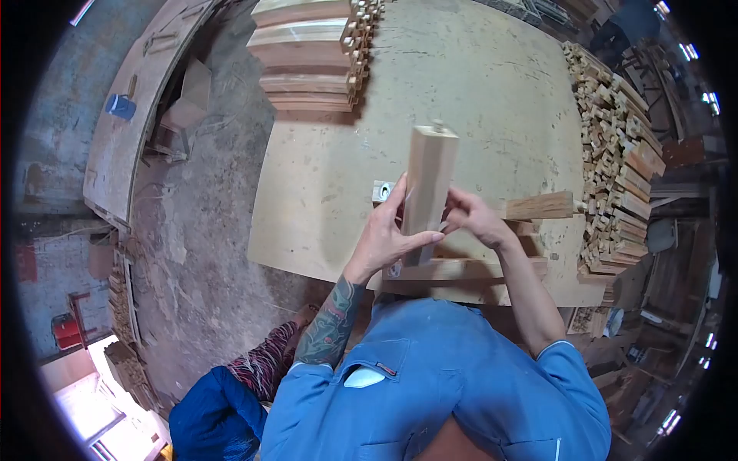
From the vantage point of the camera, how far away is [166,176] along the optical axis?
1427 mm

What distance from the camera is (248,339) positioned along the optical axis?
147.6 cm

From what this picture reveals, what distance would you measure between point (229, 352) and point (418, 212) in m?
2.084

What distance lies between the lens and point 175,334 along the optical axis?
1.535 meters

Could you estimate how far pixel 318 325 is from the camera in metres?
0.339

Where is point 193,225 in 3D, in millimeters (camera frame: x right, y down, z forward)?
(-1386, 31, 1424)

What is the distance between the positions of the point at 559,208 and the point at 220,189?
1821 millimetres

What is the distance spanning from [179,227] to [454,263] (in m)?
2.033

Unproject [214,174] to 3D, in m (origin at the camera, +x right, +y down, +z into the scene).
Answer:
(-1.168, -0.342, 1.412)

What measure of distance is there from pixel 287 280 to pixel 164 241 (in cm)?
126.8

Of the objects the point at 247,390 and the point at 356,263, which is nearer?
the point at 356,263

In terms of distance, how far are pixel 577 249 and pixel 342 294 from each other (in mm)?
740

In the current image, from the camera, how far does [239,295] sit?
1443 mm

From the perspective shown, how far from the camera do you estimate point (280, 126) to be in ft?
1.873

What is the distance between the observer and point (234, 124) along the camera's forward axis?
1405 mm

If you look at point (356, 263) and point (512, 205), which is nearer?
point (356, 263)

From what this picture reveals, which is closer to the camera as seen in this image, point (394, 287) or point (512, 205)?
point (512, 205)

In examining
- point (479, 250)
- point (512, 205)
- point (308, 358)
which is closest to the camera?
point (308, 358)

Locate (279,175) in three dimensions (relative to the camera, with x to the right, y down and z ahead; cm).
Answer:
(-24.4, -11.9, 56.8)

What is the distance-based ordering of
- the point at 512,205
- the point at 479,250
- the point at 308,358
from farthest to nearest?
the point at 479,250
the point at 512,205
the point at 308,358

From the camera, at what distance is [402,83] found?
56.1 cm

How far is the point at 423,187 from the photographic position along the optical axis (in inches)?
11.54

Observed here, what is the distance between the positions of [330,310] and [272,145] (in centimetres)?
46.0
